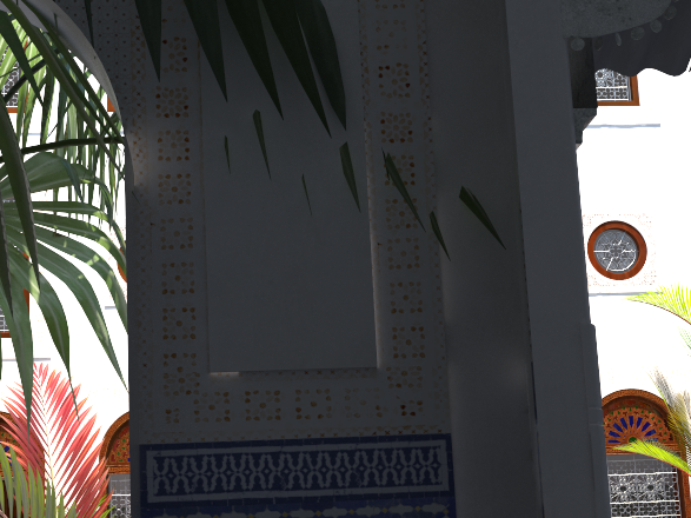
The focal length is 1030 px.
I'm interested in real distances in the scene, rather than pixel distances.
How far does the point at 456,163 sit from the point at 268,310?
15.5 inches

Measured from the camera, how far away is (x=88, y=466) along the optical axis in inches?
202

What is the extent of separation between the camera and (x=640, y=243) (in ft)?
22.0

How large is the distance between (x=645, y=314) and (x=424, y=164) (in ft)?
17.1

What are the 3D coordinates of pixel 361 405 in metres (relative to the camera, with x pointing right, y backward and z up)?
(0.03, -1.56, -0.22)

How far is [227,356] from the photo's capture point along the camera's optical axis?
1.55 metres

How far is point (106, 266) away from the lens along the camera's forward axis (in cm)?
286

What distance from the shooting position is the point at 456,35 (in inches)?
69.4

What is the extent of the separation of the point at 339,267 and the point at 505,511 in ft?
1.49

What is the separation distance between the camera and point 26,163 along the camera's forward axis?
8.55 ft

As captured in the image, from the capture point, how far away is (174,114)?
166 cm

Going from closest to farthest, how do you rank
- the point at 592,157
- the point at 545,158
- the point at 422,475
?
the point at 545,158, the point at 422,475, the point at 592,157

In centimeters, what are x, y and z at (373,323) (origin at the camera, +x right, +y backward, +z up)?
(4, -159, -10)

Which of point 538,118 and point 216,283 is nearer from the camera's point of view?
point 538,118

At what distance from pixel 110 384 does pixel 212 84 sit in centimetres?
469

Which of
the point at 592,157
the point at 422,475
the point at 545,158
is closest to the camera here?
the point at 545,158

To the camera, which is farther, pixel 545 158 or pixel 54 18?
pixel 54 18

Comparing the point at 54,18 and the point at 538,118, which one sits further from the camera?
the point at 54,18

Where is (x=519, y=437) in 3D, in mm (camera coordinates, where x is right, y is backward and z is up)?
(270, -1588, -276)

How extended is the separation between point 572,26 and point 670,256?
5.54m

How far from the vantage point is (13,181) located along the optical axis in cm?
148

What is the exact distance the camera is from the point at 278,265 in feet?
5.25

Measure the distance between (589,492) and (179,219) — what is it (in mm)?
745
